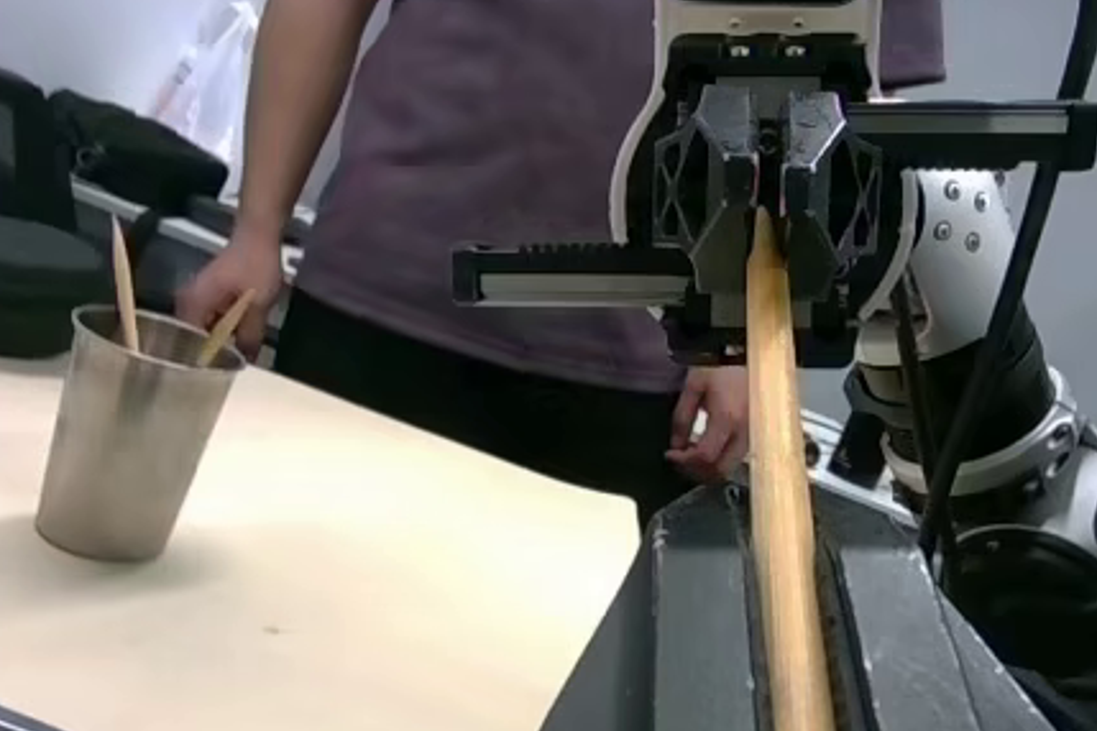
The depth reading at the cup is 15.2in.
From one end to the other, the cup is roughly 4.0in.
